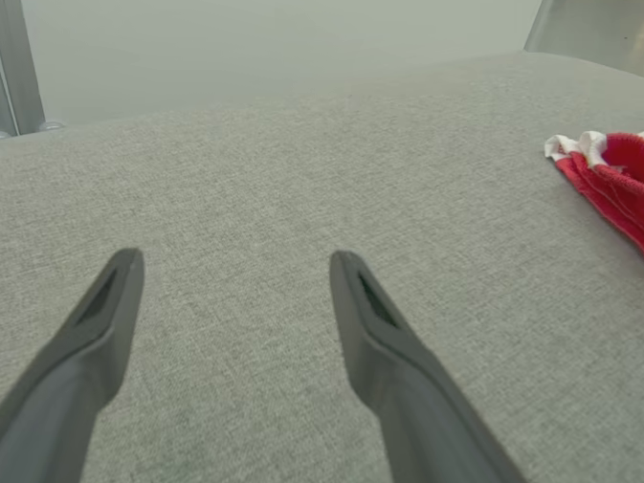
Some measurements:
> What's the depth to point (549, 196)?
Roughly 27.9 centimetres from the viewpoint.
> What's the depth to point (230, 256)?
Roughly 19.5 centimetres from the viewpoint.
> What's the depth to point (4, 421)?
Roughly 5.6 centimetres from the viewpoint.
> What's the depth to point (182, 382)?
Roughly 14.4 centimetres from the viewpoint.
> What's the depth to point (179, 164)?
Roughly 25.3 centimetres from the viewpoint.
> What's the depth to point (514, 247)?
Roughly 23.4 centimetres from the viewpoint.
